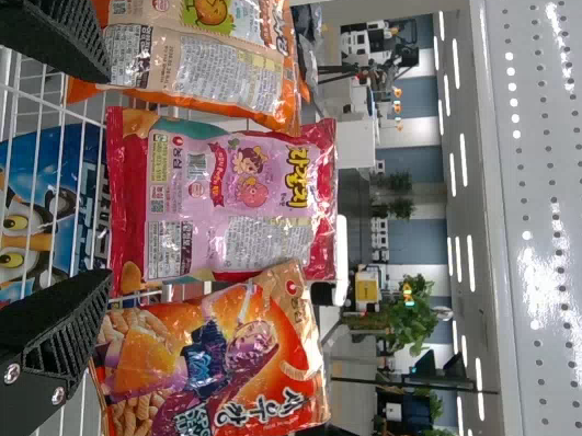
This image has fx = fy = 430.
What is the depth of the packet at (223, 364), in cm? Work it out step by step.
Real size ≈ 20.9 cm
Edge pixels: (100, 396), (317, 340)
Size in pixels = sqrt((317 - 100)^2 + (396 - 340)^2) = 224 px
Distance = focal length * real size / size in pixels = 430 * 20.9 / 224 = 40.1 cm
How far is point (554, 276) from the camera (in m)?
0.383
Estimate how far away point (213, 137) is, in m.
0.423
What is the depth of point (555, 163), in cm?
39.6
